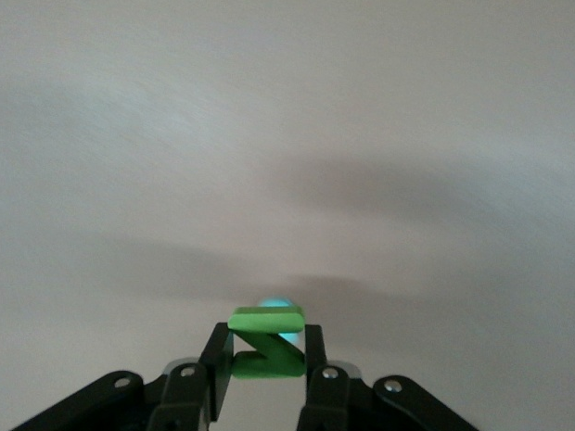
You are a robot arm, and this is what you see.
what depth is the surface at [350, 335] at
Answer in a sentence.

The surface at [350, 335] has a depth from the camera of 21.4 centimetres.

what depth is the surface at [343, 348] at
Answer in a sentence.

The surface at [343, 348] has a depth from the camera of 21.6 centimetres.

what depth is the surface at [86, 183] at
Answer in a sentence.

The surface at [86, 183] has a depth from the camera of 20.6 centimetres.

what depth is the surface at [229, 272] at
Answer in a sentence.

The surface at [229, 272] has a depth from the camera of 21.1 centimetres.

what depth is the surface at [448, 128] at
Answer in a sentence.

The surface at [448, 128] has a depth from the camera of 19.2 centimetres.

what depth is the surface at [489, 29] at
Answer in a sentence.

The surface at [489, 29] has a depth from the camera of 18.3 centimetres.

